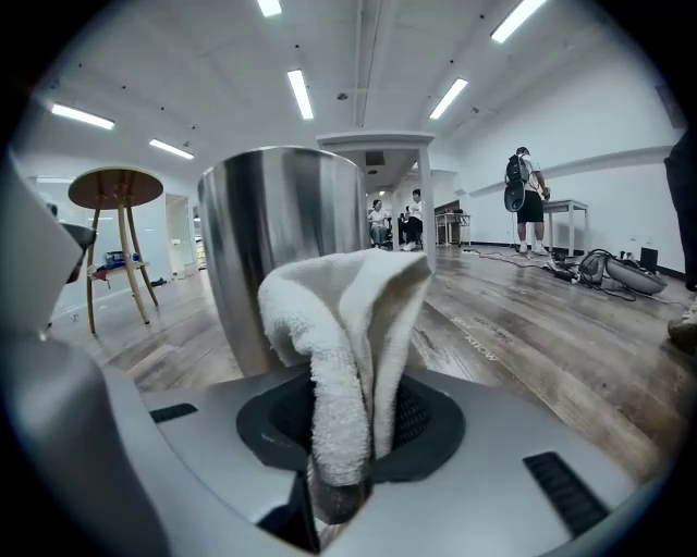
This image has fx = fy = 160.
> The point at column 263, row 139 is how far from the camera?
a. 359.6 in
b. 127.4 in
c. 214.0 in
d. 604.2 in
b
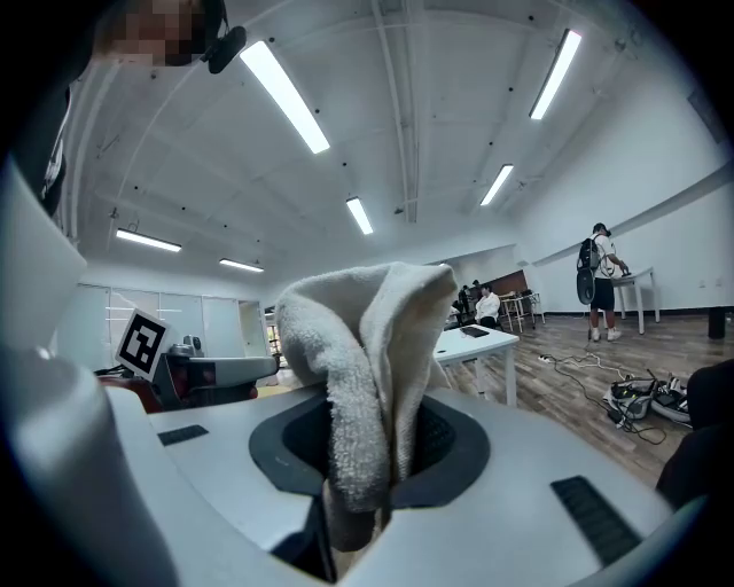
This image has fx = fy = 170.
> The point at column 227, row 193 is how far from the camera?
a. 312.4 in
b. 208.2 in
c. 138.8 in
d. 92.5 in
d
